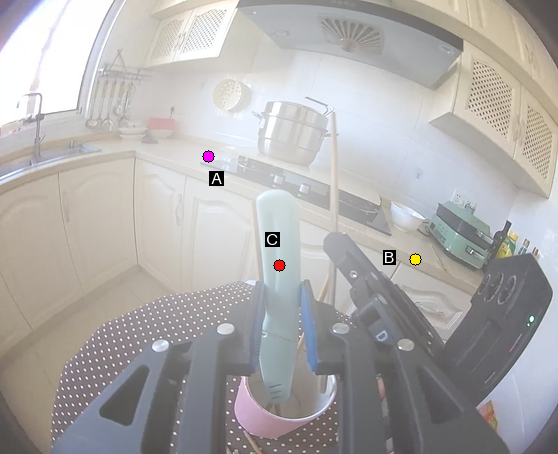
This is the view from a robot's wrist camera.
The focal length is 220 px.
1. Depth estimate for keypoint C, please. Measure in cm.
12.6 centimeters.
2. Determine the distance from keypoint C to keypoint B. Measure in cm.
58.1 centimeters.
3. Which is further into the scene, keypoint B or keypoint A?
Keypoint A.
